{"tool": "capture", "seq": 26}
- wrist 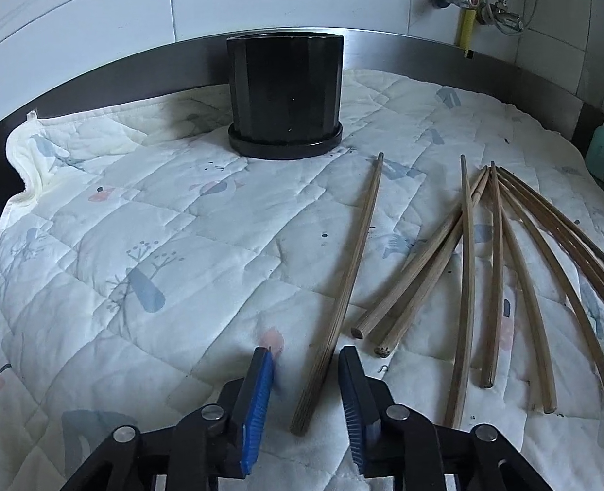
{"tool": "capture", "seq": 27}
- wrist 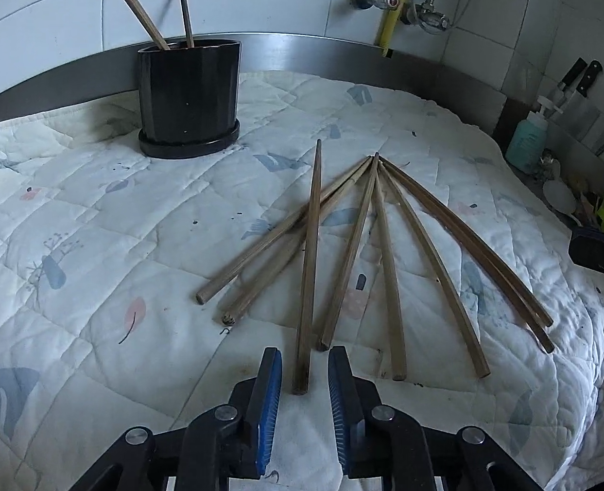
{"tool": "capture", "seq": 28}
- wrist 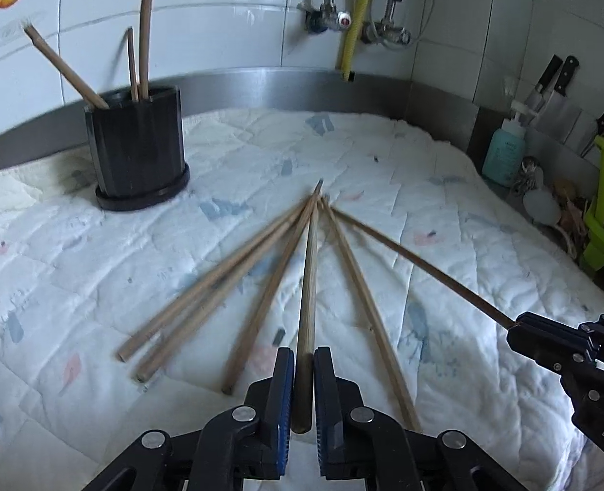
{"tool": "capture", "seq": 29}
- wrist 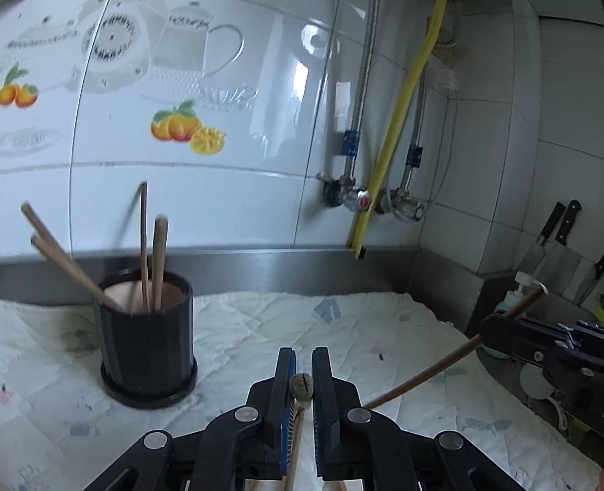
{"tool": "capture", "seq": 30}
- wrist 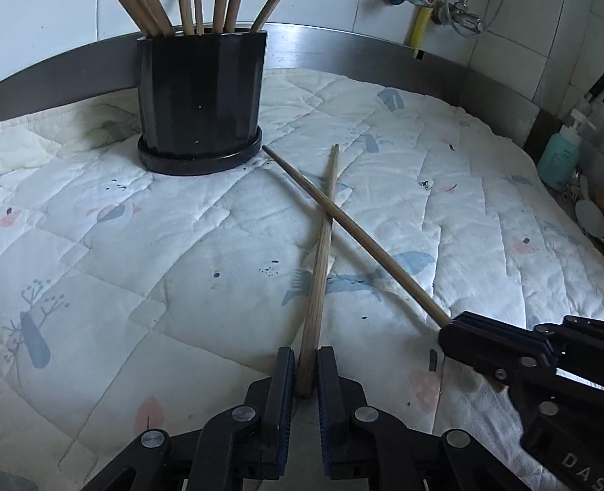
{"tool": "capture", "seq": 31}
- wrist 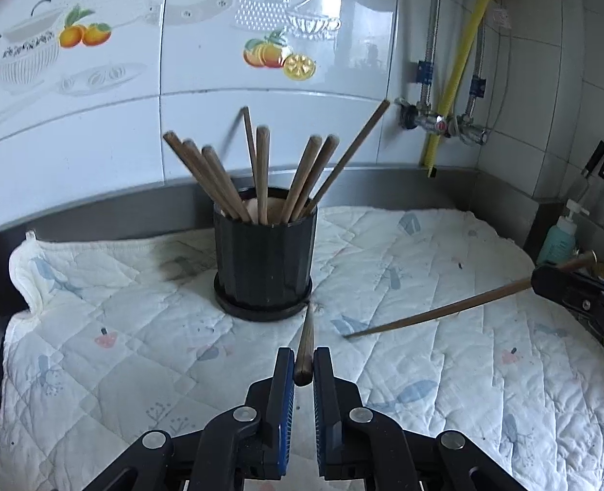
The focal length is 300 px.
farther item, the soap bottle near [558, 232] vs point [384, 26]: The soap bottle near [558, 232]
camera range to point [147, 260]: 33.6 centimeters
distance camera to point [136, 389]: 21.1 centimeters
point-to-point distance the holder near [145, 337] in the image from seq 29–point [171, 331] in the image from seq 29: 2.5 centimeters
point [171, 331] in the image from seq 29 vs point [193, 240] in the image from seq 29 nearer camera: Point [171, 331] in the image from seq 29
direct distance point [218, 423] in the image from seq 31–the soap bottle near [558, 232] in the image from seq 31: 65.1 centimeters
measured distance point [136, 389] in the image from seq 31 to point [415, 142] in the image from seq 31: 55.5 centimeters
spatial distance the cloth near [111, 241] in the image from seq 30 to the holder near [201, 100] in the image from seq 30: 11.4 centimeters
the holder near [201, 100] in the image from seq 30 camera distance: 18.7 centimeters
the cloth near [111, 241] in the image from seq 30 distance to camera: 15.9 centimeters
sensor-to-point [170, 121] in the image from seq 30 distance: 19.5 centimeters
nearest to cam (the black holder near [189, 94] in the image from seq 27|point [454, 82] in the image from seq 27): The black holder near [189, 94] in the image from seq 27
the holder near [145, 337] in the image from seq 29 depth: 22.4 centimeters
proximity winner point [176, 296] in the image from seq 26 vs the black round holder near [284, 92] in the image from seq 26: Point [176, 296] in the image from seq 26
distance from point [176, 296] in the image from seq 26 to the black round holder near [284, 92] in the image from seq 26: 17.5 centimeters
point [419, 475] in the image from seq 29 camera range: 5.6 centimeters
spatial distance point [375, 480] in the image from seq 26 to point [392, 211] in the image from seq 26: 16.5 centimeters
